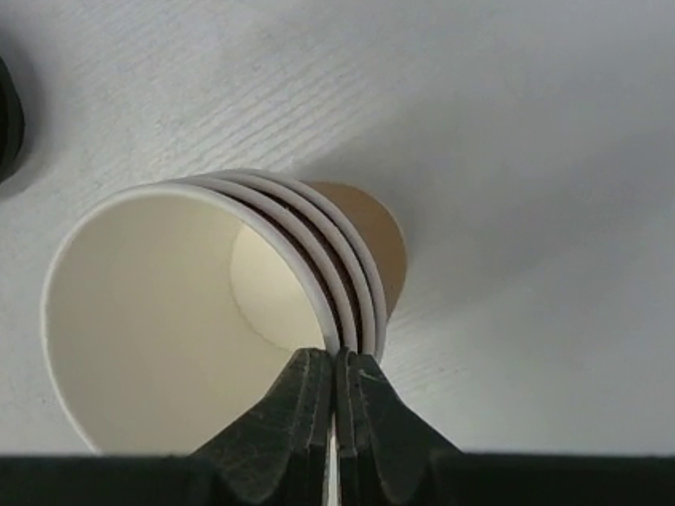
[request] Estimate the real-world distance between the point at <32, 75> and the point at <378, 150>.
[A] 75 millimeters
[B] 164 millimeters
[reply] [B] 164 millimeters
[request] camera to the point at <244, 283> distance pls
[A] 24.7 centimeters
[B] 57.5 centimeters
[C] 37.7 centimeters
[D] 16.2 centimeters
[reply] [A] 24.7 centimeters
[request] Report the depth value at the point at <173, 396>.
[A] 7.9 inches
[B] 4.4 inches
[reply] [A] 7.9 inches
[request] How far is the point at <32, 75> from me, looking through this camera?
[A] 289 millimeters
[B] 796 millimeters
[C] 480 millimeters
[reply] [A] 289 millimeters
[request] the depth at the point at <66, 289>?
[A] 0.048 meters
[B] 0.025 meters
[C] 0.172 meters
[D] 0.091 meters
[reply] [C] 0.172 meters
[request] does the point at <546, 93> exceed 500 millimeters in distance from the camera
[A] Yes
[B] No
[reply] [B] No
